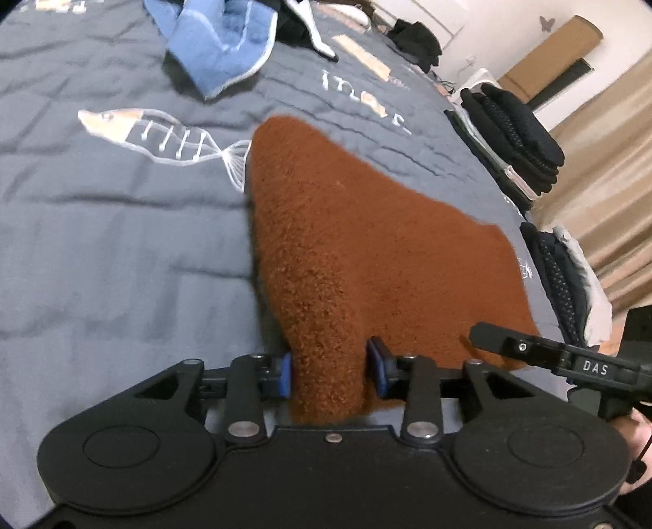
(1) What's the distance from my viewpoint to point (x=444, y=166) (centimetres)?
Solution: 50.8 cm.
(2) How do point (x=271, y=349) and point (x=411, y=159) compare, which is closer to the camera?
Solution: Point (x=271, y=349).
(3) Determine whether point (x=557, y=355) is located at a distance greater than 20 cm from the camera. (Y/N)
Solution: N.
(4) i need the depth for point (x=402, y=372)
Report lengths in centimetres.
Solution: 10.3 cm.
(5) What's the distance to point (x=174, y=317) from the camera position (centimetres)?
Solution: 12.5 cm.
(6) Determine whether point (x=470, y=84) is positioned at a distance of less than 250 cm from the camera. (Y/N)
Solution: Y.
